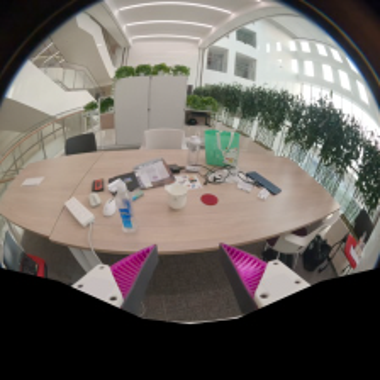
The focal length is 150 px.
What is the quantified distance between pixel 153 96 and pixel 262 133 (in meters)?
2.645

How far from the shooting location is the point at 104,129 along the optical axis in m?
2.780

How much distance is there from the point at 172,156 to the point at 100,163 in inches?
22.93

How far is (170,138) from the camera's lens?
4.358ft

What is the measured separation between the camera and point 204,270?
1333mm

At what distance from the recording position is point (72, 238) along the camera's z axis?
43.8 cm

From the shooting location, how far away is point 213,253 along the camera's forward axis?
1.511m

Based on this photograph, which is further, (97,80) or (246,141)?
(97,80)

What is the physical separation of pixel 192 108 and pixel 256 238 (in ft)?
10.395

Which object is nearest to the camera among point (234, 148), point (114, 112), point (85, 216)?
point (85, 216)

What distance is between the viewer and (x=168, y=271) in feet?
4.214

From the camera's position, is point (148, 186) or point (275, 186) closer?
point (148, 186)

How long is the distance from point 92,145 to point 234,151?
1.555 meters

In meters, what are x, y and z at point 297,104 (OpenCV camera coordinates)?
(2.138, -1.698, 1.962)

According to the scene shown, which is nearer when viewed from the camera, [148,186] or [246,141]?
[148,186]

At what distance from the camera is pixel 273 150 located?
2.996 metres

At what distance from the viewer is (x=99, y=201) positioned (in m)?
0.626

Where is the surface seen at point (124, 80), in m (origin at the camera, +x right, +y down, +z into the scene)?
(-1.361, -2.230, 2.173)

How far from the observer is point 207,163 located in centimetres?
111.4

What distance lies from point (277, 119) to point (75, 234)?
141.67 inches

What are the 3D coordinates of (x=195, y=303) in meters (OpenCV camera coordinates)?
(0.045, 1.019, 1.034)

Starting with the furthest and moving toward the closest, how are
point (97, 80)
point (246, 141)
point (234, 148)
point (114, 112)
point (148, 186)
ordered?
point (97, 80) > point (246, 141) > point (114, 112) > point (234, 148) > point (148, 186)

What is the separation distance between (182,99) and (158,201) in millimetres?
2828
